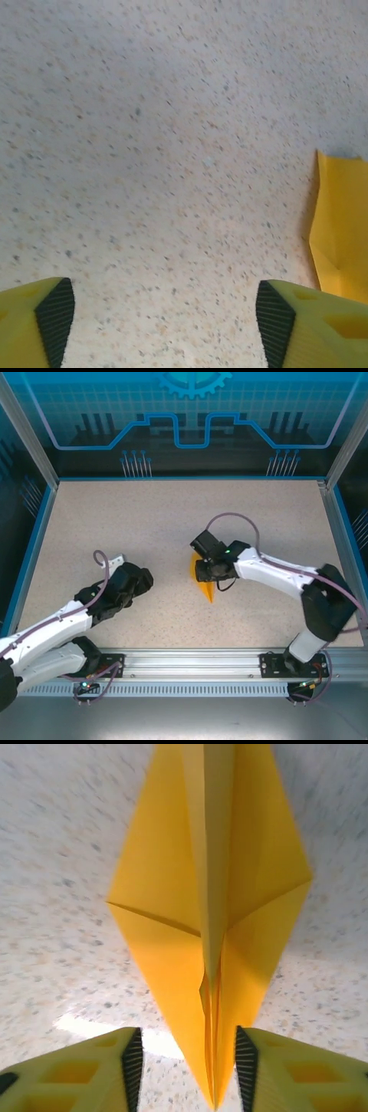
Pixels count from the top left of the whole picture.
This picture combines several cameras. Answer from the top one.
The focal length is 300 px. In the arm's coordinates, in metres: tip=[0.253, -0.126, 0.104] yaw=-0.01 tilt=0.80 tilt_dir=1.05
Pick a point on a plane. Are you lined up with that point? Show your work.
Plane: pixel (360, 231)
Going straight down, the gripper lands at: (92, 270)
Error right in the image ≈ 0.215 m
Error up in the image ≈ 0.028 m
Image right, in the arm's axes = (cos(yaw), sin(yaw)) = (cos(-0.01), sin(-0.01)) = (1.000, -0.010)
Image up, in the arm's axes = (-sin(yaw), cos(yaw)) = (0.010, 1.000)
Move = error right * image right + error up * image up = 0.215 * (1.000, -0.010) + 0.028 * (0.010, 1.000) = (0.215, 0.026) m
New position = tip + move = (0.253, -0.126) + (0.215, 0.026) = (0.468, -0.100) m
Distance to move = sqrt(0.215^2 + 0.026^2) = 0.217 m
Lined up (within 0.02 m)? 0.217 >= 0.02, so no
